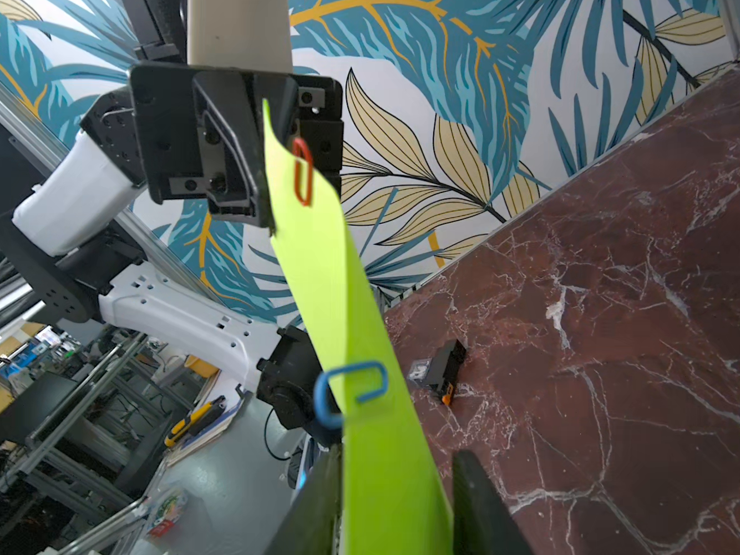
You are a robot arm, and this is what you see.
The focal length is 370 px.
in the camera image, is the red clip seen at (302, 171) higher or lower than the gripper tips higher
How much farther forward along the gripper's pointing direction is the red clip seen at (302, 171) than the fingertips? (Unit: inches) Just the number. 1.6
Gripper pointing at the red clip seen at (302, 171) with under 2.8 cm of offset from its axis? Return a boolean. false
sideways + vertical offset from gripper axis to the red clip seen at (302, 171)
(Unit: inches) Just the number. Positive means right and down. -1.0, -2.4
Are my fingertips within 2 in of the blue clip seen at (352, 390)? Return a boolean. true
